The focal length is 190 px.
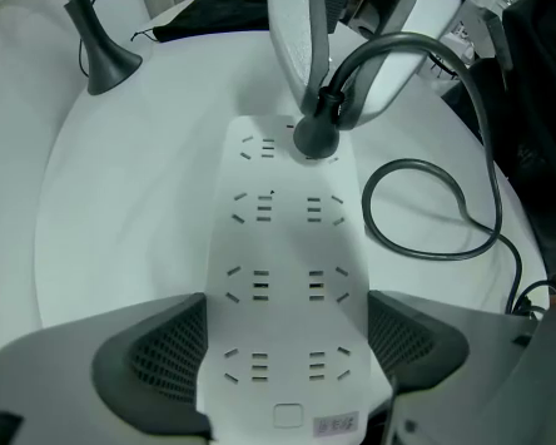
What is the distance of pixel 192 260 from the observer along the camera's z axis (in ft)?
0.41

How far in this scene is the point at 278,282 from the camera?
0.10 meters

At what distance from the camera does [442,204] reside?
13.9 centimetres

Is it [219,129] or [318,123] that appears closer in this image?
[318,123]

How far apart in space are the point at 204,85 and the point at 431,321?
0.864 feet

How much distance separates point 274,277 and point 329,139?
0.08 m

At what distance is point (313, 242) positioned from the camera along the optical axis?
10.3 centimetres

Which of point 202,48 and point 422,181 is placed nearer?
point 422,181

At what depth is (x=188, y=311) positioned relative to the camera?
7.2 centimetres

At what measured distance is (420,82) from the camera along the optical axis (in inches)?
7.82

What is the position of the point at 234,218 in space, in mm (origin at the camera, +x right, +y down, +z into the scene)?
(-24, -2, 105)

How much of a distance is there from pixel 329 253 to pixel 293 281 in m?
0.03

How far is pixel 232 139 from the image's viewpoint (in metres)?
0.12

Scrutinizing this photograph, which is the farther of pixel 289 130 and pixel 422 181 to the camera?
pixel 422 181

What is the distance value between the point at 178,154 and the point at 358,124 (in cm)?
14.6

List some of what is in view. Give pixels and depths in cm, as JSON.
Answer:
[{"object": "white power strip", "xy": [279, 236], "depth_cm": 10.3}, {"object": "round white table", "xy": [128, 198], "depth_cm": 13.7}, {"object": "black plug", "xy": [314, 138], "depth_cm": 9.8}]

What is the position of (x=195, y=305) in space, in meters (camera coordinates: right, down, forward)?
(-0.036, 0.037, 0.078)

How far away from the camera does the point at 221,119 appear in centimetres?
16.1
